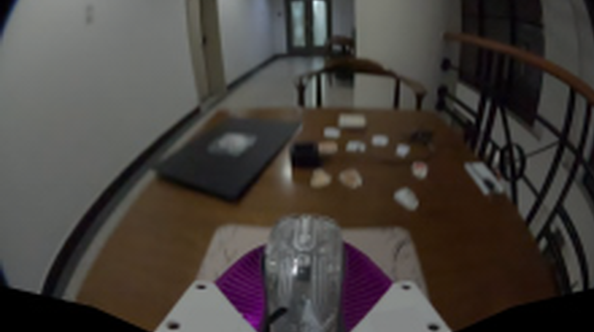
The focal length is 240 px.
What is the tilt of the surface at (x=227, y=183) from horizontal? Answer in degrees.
1
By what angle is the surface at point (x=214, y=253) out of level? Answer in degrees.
0
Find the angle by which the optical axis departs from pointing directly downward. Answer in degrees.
57
